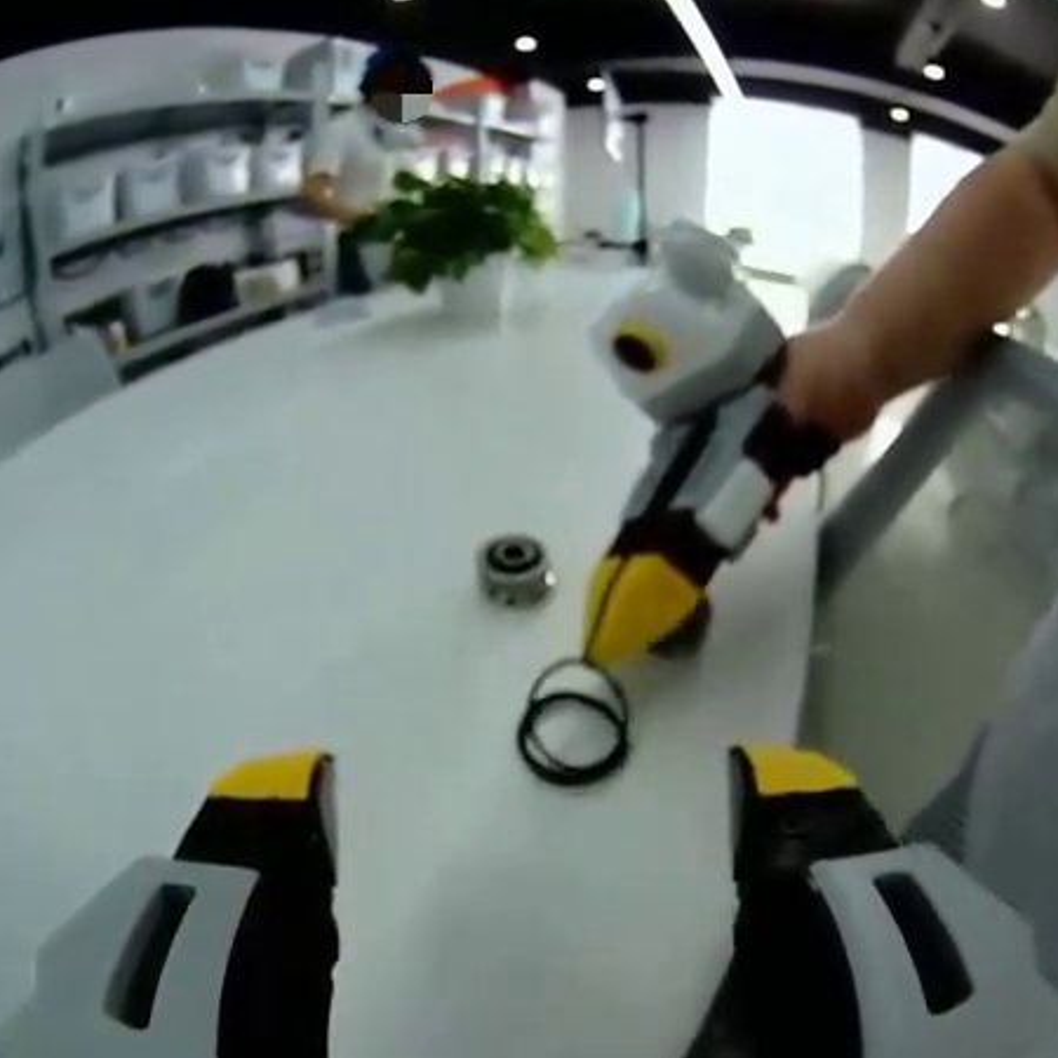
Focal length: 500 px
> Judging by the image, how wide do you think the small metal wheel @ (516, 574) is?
Around 40 millimetres
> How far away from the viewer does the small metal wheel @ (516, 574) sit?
Around 258 millimetres
